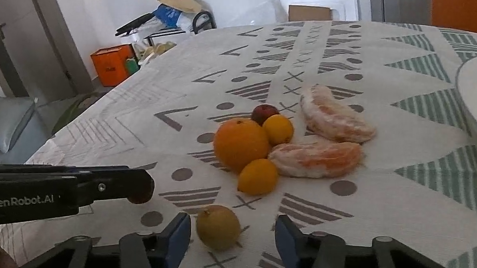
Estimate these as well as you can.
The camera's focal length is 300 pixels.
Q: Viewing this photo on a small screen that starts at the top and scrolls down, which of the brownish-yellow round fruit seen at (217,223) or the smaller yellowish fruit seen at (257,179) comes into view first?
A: The smaller yellowish fruit.
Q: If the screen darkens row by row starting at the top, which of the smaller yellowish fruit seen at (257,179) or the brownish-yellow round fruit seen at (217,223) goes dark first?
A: The smaller yellowish fruit.
